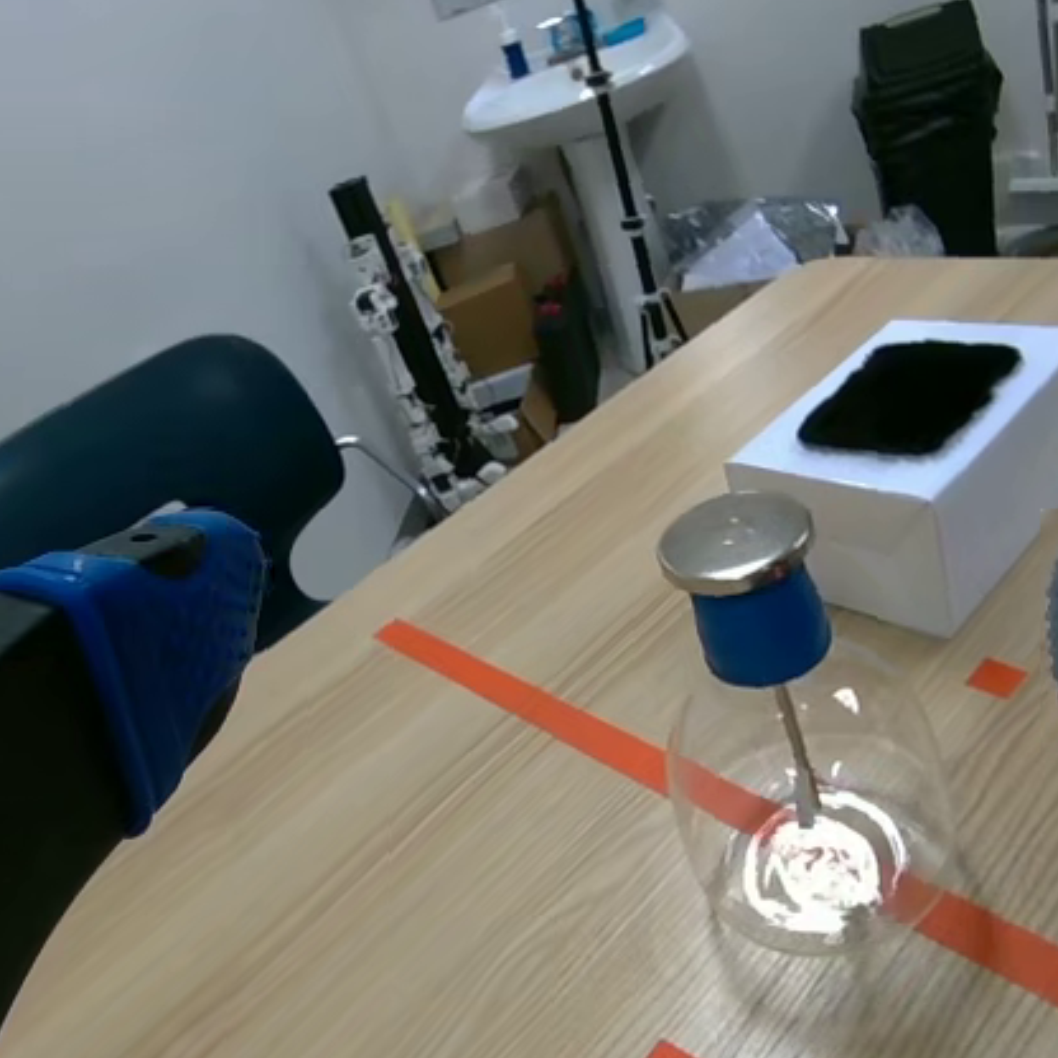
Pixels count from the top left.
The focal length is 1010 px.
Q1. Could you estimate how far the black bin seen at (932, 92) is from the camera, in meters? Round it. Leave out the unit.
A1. 2.15

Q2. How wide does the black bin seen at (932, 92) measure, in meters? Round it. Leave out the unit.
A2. 0.30

